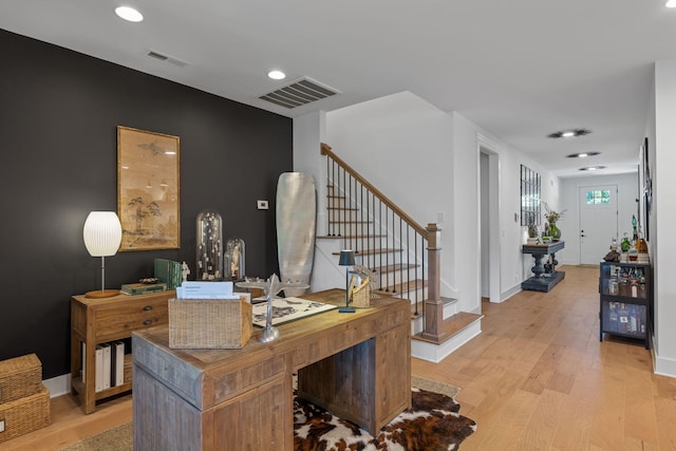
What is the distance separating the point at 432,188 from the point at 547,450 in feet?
9.81

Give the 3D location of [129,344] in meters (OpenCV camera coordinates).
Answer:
(-1.72, 0.98, 3.04)

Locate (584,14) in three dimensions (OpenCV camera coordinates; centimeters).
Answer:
(156, -133, 233)

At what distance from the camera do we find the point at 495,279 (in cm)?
577

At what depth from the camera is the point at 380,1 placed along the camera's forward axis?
7.13 ft

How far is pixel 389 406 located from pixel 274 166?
289 centimetres

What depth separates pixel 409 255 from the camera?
4750mm

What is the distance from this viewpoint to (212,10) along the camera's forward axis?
2250 millimetres

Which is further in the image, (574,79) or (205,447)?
(574,79)

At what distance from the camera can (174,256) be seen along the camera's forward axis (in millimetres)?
3381

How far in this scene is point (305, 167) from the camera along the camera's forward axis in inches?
172

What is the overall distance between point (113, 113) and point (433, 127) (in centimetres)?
336

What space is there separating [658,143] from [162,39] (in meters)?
3.94

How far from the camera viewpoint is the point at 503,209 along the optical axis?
19.5 feet

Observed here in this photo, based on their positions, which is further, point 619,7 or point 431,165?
point 431,165

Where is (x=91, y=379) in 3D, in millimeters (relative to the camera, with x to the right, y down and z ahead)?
(-1667, 1042, 2492)

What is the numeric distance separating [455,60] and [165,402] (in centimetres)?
305

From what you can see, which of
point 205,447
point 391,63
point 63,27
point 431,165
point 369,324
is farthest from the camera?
point 431,165

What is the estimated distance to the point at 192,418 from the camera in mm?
1332

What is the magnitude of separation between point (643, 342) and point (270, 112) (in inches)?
184

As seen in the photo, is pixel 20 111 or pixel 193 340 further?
pixel 20 111

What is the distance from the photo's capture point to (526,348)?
3.73m

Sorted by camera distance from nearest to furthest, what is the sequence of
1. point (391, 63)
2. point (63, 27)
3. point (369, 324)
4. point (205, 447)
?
point (205, 447)
point (369, 324)
point (63, 27)
point (391, 63)
